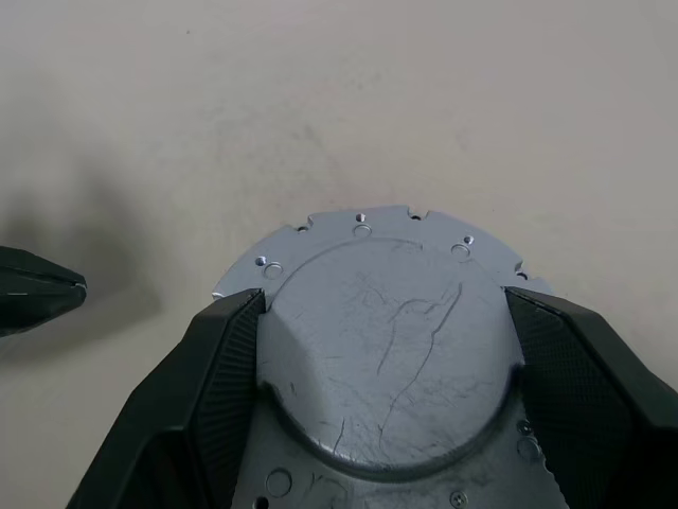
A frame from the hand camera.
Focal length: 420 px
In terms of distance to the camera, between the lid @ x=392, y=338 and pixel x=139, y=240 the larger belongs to pixel x=139, y=240.
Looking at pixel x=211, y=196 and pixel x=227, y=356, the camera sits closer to pixel x=227, y=356.
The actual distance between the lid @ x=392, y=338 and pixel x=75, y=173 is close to 17.2 cm.
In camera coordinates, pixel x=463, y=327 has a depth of 9.1 cm.
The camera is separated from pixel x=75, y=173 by 18.8 cm.
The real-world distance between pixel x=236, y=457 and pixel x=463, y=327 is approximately 5.3 cm.
